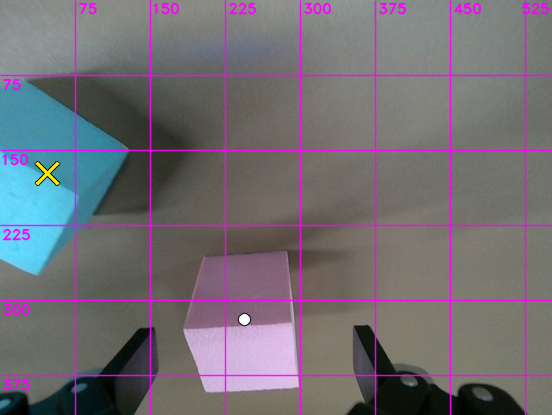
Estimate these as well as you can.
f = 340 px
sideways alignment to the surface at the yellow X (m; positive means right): -0.088
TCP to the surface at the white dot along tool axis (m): 0.015
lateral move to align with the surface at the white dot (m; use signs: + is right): -0.007
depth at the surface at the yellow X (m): 0.142
